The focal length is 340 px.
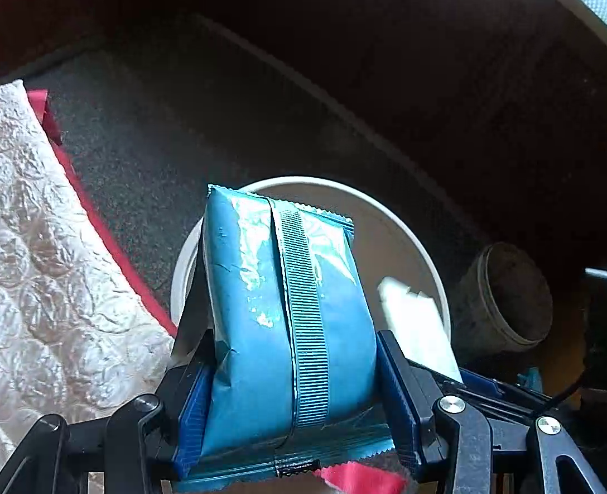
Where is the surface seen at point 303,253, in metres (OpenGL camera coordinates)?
(0.000, -0.002, -0.111)

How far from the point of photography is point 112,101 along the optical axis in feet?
3.04

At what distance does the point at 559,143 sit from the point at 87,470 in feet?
3.41

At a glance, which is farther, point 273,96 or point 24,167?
point 273,96

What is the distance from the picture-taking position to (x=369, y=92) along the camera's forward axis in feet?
3.37

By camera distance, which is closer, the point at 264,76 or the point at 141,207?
the point at 141,207

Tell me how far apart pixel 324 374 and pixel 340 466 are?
0.08 m

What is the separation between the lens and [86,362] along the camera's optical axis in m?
0.13

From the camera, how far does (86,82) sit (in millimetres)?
932

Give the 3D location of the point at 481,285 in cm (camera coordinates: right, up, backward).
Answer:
(39.9, -8.4, -69.5)

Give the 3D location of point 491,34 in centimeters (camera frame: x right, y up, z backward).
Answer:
(48.1, 54.6, -66.2)

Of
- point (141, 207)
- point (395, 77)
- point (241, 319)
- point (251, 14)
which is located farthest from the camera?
point (251, 14)

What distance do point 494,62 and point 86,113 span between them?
1192mm

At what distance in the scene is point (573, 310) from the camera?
744 mm

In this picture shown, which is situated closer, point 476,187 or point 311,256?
point 311,256

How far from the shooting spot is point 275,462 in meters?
0.09

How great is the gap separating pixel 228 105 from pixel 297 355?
1.10 m

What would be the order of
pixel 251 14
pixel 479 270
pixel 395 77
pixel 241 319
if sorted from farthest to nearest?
pixel 251 14, pixel 395 77, pixel 479 270, pixel 241 319

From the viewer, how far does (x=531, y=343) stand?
0.64m

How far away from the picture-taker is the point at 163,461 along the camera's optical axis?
60mm

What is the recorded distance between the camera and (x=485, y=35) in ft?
2.21

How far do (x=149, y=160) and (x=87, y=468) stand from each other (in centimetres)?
93.2

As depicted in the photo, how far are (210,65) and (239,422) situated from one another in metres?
1.32
